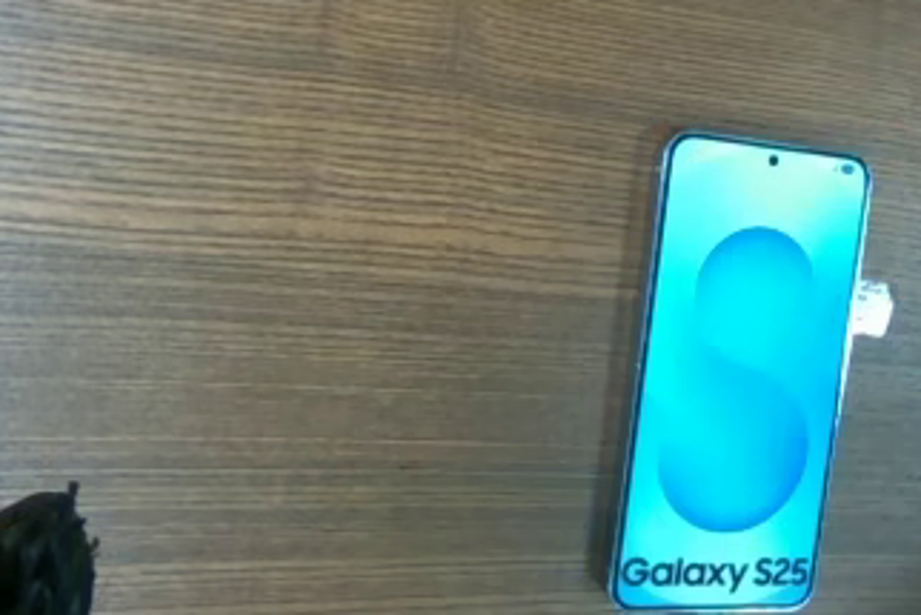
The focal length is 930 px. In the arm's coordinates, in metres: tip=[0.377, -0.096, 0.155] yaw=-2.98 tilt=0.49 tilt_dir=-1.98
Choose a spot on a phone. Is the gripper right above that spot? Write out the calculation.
Phone: pixel (762, 204)
Spot straight below the gripper: (364, 317)
Gap right in the picture ≈ 0.118 m
Gap up in the picture ≈ 0.032 m
Picture right, in the arm's axes = (cos(yaw), sin(yaw)) = (cos(-2.98), sin(-2.98)) = (-0.987, -0.161)
Picture up, in the arm's axes = (-sin(yaw), cos(yaw)) = (0.161, -0.987)
Move = gap right × picture right + gap up × picture up = 0.118 × (-0.987, -0.161) + 0.032 × (0.161, -0.987) = (-0.111, -0.051) m
Target = tip + move = (0.377, -0.096) + (-0.111, -0.051) = (0.266, -0.147) m
Length of the move = √((-0.111)² + (-0.051)²) = 0.122 m
Lined up (within 0.02 m)? 0.122 ≥ 0.02, so no
